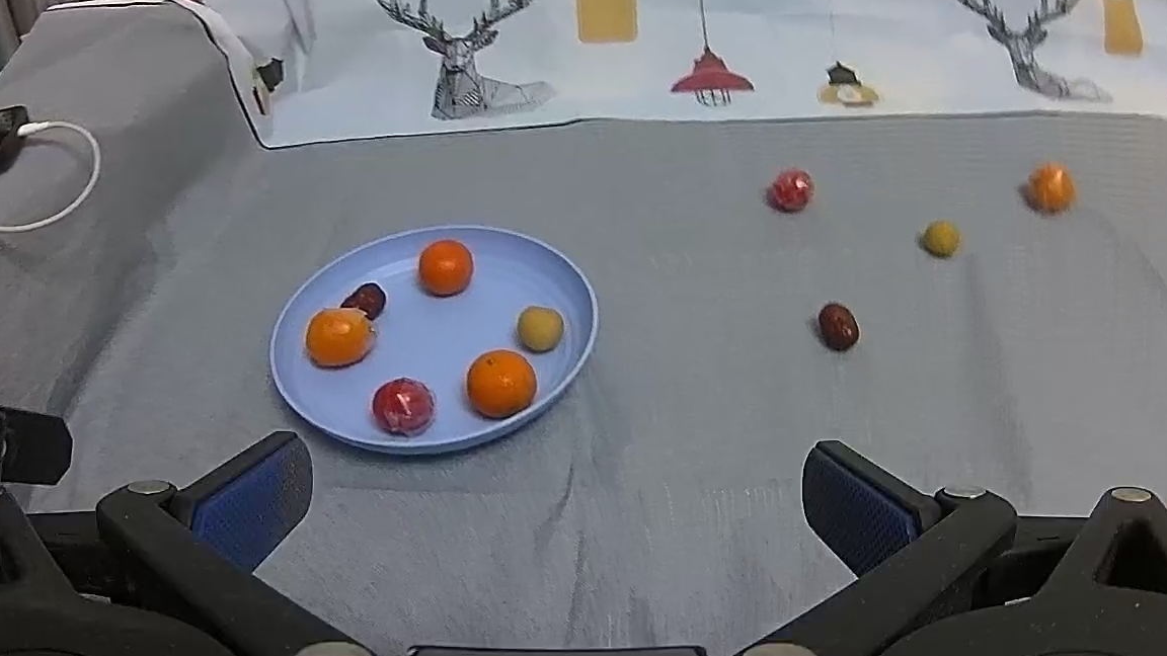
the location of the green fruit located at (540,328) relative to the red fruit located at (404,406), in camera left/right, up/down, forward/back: 7.1 cm right, 3.8 cm up and 5.2 cm forward
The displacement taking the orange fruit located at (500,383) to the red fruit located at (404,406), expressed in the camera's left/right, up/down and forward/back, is 5.1 cm left, 1.2 cm down and 0.9 cm back.
